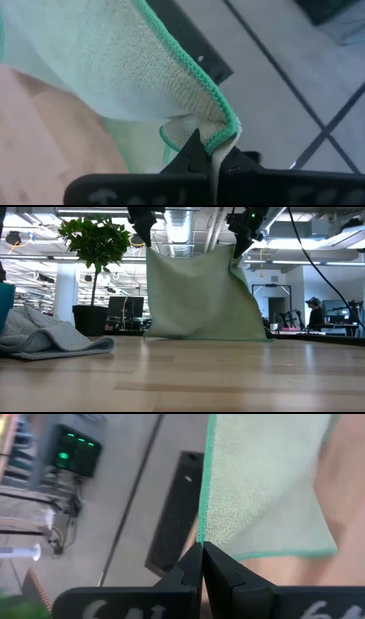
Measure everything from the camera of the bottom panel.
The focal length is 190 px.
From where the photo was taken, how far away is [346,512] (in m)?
0.30

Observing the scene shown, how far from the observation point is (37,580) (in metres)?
3.00

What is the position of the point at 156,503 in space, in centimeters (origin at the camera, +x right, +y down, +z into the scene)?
(-24.9, -13.5, 169.9)

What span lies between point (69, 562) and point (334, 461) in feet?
9.57

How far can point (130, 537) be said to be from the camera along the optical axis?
1855 mm

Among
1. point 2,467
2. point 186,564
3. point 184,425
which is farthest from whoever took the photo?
point 2,467

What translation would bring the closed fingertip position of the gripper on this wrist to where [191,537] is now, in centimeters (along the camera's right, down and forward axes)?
(0.8, 2.8, 35.3)

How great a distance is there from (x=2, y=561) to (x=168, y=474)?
436.9 centimetres

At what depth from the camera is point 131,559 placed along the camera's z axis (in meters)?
1.80

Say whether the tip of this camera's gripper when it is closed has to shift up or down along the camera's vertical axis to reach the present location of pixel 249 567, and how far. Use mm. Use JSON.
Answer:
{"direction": "down", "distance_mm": 81}

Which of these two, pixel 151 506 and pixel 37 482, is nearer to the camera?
pixel 151 506

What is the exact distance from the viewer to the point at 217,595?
75mm

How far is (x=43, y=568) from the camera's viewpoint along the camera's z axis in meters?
2.93

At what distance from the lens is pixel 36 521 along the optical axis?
8.893 ft

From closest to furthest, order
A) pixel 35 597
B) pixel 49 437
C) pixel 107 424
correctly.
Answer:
pixel 49 437
pixel 107 424
pixel 35 597

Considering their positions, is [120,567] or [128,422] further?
[128,422]

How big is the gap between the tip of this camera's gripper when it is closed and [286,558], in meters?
0.29

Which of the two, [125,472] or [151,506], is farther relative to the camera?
[125,472]

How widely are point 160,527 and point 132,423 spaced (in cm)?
171.4

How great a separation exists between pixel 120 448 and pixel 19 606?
136.16 inches

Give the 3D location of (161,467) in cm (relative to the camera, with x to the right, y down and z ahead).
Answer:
(-21.1, -47.9, 172.7)

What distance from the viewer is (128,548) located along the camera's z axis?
1.85 m

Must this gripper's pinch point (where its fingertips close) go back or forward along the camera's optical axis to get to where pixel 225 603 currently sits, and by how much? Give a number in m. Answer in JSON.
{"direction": "back", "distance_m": 0.044}

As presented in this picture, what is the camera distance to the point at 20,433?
1.93 meters

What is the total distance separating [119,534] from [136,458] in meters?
0.83

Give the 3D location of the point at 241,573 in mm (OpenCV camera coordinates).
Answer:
(21, 20, 67)

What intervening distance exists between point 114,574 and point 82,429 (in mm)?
1946
